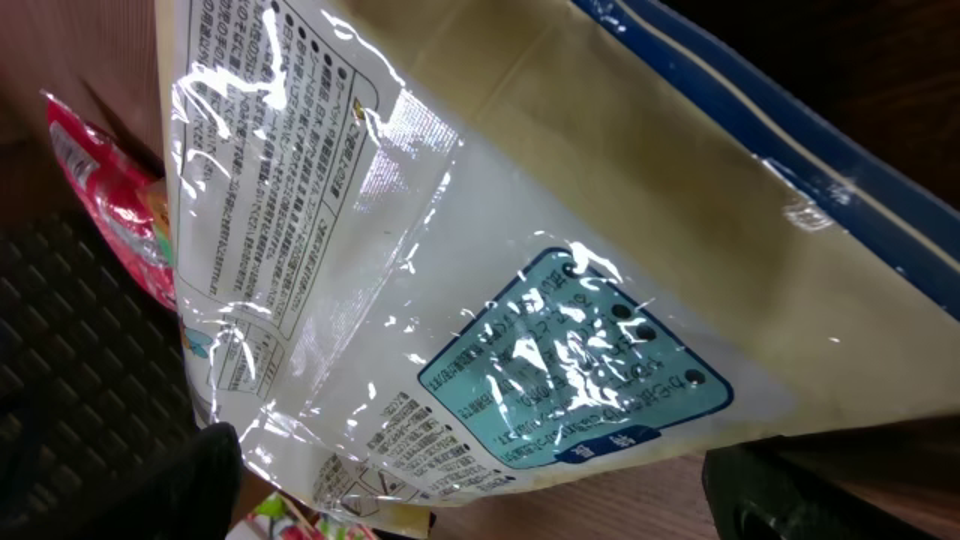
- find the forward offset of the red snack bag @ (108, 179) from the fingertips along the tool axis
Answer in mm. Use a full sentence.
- Along where the gripper points, the separation between its tips and the red snack bag @ (108, 179) is 188 mm.
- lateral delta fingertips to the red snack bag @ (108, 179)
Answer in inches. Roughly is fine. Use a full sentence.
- The lateral offset of the red snack bag @ (108, 179) from the gripper fingertips is 8 in left.
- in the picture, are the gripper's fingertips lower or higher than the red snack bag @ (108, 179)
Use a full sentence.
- In the picture, the gripper's fingertips appear lower than the red snack bag @ (108, 179).
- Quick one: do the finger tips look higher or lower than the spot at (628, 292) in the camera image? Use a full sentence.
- In the camera image, the finger tips appear lower than the spot at (628, 292).
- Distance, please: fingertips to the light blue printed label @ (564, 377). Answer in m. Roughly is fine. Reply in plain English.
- Straight-line range from the fingertips to the light blue printed label @ (564, 377): 0.03 m.
